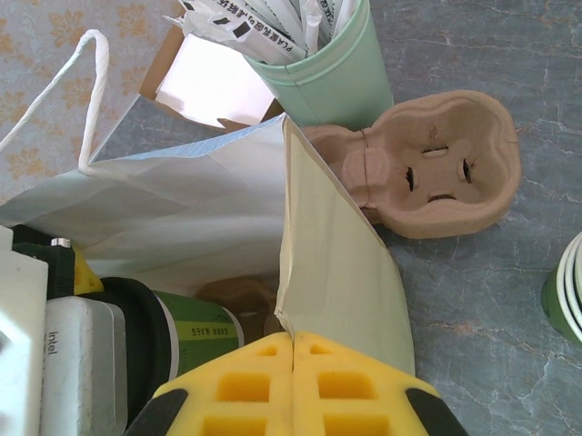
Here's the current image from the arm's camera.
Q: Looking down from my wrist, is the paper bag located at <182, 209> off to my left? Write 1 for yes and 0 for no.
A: 1
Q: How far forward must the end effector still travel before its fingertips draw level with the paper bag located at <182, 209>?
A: 90mm.
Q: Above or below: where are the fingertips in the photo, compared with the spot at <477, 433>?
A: Above.
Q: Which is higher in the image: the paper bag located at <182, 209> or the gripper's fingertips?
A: The paper bag located at <182, 209>.
